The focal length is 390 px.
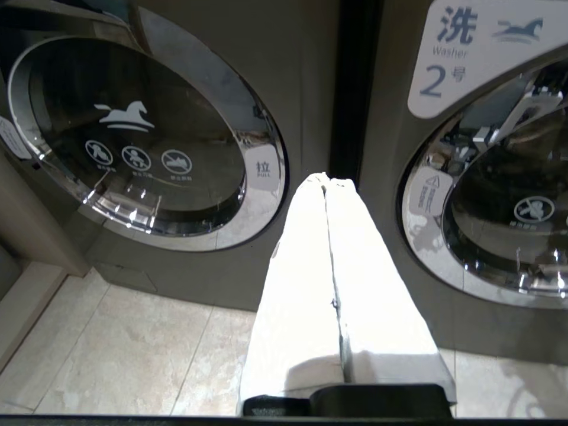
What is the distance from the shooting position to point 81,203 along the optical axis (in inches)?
32.78

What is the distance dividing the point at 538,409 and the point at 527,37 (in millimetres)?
908

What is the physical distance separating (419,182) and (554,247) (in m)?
0.281

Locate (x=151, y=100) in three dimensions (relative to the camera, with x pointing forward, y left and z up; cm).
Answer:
(61.1, 21.1, 17.8)

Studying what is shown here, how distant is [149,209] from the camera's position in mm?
830

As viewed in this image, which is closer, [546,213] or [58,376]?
[546,213]

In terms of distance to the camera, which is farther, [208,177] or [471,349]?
[471,349]

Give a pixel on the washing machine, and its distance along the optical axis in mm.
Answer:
[502, 54], 418 mm

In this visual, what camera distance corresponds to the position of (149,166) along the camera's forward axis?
0.722 m

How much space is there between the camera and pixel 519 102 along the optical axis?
460 millimetres

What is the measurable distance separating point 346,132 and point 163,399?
0.834 meters

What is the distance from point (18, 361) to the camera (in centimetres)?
110.3

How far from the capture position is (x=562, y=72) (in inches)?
16.55

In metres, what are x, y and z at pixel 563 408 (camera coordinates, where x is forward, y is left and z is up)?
(0.906, -0.673, -0.472)

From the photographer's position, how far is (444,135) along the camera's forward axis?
1.714 ft

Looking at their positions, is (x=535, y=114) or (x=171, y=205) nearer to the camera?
(x=535, y=114)

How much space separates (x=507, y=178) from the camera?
0.562 m

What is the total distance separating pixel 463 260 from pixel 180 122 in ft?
1.832
